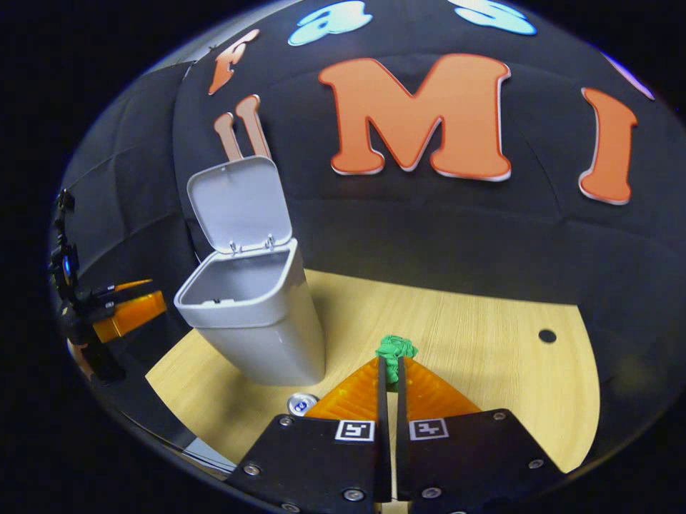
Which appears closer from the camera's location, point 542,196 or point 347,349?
point 542,196

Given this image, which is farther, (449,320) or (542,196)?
(449,320)

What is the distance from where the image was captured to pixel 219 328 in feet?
0.966

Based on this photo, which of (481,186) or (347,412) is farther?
(481,186)

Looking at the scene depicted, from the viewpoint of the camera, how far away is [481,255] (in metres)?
0.459

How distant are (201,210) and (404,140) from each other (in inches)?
16.19

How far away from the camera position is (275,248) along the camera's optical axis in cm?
45.2

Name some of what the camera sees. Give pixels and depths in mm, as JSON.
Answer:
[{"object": "table", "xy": [481, 335], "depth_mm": 437}]

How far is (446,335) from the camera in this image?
463 millimetres

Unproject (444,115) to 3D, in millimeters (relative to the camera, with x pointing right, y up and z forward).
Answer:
(159, 281, 301)

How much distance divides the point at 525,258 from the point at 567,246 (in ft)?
0.364

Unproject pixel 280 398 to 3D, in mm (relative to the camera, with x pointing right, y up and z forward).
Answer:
(-151, -339, 402)

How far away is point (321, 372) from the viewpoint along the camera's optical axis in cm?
41.6

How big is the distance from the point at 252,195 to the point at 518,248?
54.9cm

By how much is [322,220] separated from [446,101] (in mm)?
429

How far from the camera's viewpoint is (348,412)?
7.8cm

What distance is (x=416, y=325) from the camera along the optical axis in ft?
1.681

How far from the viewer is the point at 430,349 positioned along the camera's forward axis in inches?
17.22
